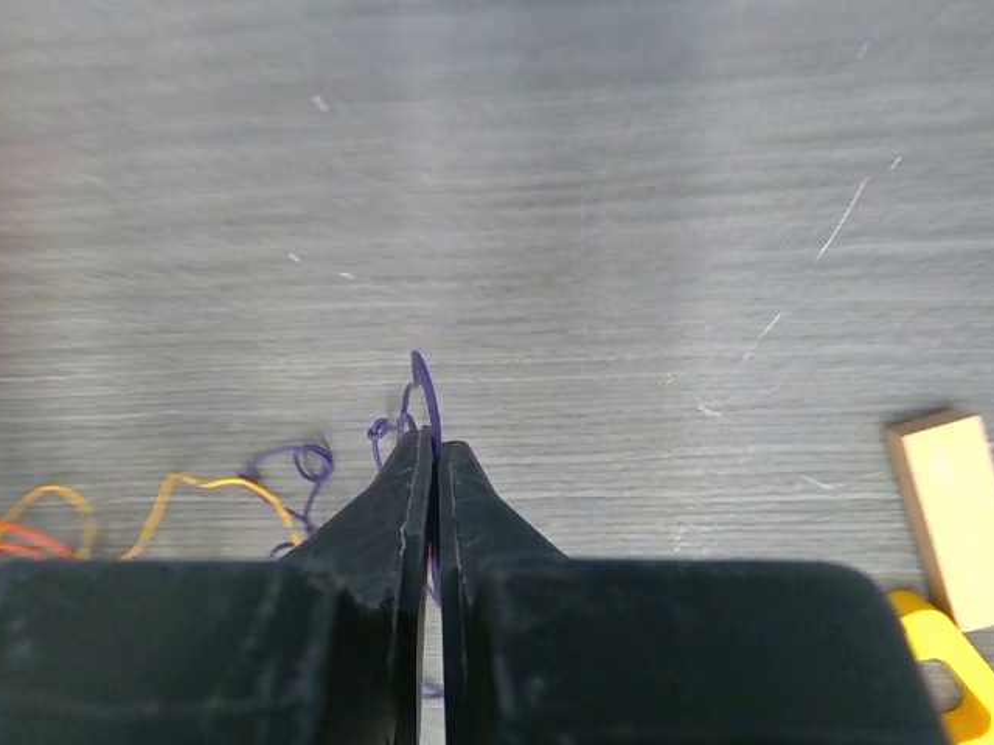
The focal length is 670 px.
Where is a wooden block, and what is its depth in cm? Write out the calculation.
Location: (940, 449)
Edge pixels: (930, 417), (989, 626)
Size in pixels = √((989 − 930)² + (626 − 417)²) = 217 px
Actual size ≈ 7.8 cm
Depth = focal length × actual size / size in pixels = 670 × 7.8 / 217 = 24.1 cm
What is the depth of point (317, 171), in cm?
25.1
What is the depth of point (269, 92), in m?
0.249
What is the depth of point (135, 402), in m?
0.271
